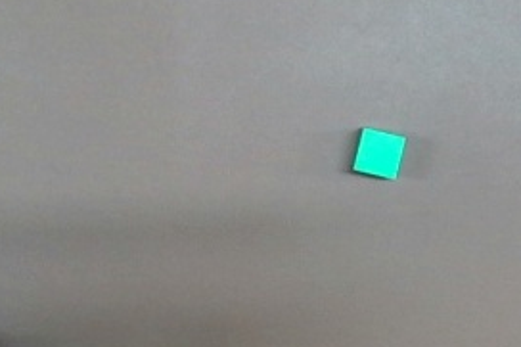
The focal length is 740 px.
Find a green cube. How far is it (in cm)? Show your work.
Pixel: (378, 154)
Edges: (356, 149), (403, 159)
Size in pixels = √((403 − 356)² + (159 − 149)²) = 48 px
Physical size ≈ 3.9 cm
Distance from the camera = focal length × physical size / size in pixels = 740 × 3.9 / 48 = 60.1 cm
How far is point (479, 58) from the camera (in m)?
0.62
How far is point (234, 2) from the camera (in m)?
0.61
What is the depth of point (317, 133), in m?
0.63
